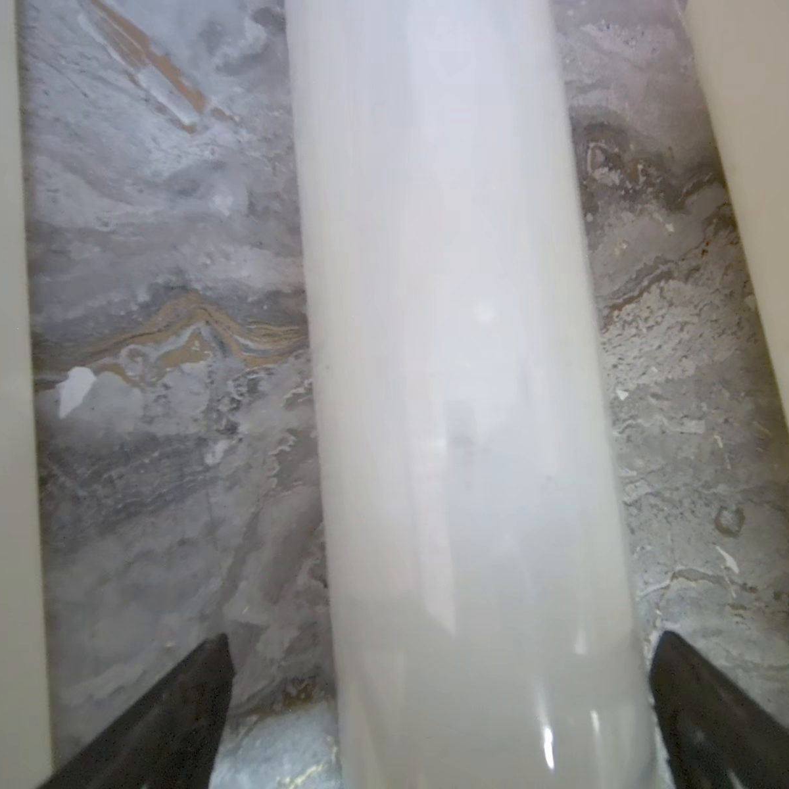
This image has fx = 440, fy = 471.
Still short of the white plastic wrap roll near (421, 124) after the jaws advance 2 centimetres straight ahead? yes
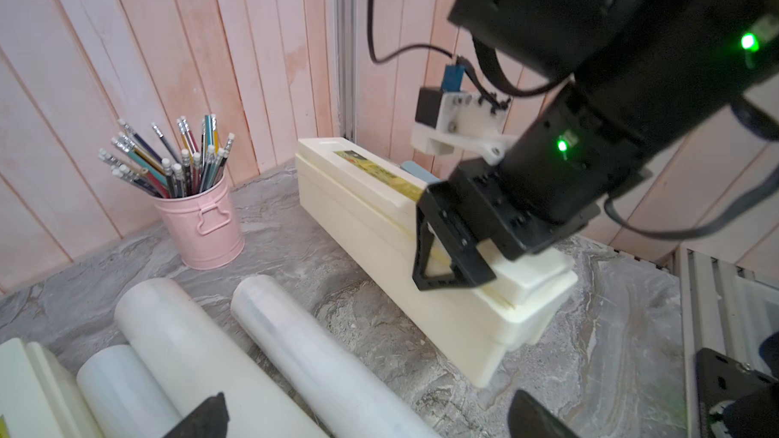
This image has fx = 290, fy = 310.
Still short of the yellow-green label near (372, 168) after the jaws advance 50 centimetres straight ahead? no
